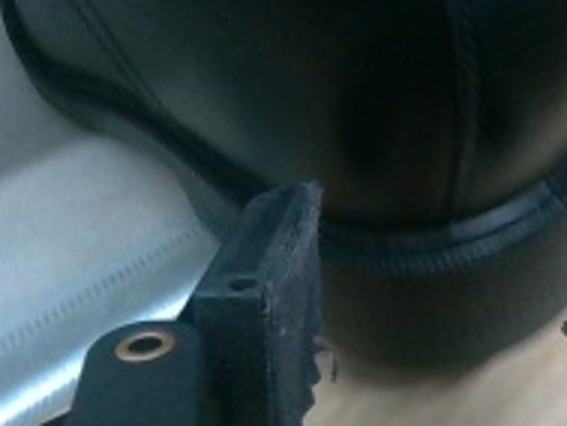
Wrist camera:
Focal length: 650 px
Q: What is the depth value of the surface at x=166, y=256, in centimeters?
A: ~18.3 cm
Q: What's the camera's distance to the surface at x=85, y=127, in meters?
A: ~0.217 m
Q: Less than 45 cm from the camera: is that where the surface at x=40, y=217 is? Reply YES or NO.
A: YES
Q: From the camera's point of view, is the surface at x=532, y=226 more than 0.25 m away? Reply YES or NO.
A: NO
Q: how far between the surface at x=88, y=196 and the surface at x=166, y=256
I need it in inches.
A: ~1.4 in
